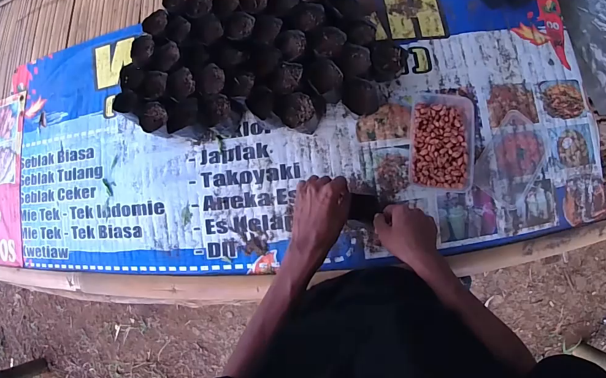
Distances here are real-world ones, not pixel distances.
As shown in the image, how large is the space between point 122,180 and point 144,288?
0.758 feet

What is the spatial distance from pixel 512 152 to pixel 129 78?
2.537 ft

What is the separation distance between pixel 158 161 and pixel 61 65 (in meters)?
0.421

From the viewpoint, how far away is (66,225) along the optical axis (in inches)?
29.66

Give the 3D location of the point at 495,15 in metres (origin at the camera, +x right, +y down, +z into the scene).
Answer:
(0.416, -0.366, 0.670)

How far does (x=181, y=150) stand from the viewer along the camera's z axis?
722 millimetres

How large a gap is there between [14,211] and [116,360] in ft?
3.622

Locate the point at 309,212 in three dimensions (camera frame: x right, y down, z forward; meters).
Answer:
(0.008, 0.034, 0.530)

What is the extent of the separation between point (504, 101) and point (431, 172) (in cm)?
22.0

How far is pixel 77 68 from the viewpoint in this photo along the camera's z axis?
0.777m

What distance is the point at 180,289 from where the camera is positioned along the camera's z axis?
71.2 centimetres

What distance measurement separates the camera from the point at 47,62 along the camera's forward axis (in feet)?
2.624

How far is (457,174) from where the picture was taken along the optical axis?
2.037ft

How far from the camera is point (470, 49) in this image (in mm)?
662

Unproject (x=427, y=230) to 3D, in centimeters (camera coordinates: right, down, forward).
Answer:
(18.1, 6.4, 52.9)

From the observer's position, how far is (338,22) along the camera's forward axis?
0.632m

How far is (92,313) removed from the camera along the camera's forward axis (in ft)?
5.258

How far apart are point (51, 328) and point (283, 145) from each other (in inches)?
72.48
